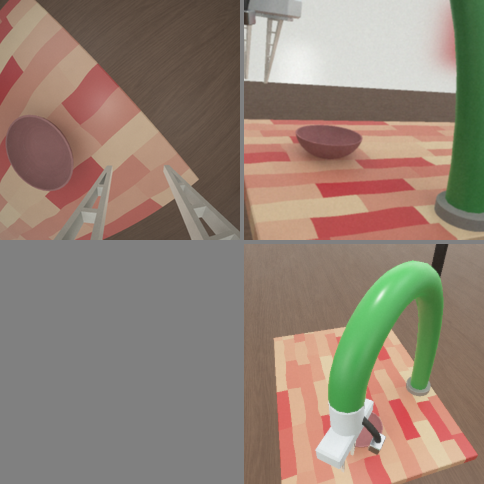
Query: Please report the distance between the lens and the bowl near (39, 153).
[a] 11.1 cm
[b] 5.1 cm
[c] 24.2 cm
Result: c
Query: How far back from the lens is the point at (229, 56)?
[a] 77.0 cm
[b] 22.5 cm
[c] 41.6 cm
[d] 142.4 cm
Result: a
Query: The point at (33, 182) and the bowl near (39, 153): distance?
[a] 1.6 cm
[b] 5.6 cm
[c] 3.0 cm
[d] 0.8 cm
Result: b
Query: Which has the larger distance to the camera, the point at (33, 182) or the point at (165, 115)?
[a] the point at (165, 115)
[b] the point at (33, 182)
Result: a
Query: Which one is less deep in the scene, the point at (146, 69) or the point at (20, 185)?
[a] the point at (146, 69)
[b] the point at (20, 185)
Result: b
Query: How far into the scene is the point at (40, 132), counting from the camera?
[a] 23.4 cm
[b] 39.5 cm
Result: a
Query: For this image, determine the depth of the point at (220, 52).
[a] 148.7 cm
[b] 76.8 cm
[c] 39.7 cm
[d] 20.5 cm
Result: b
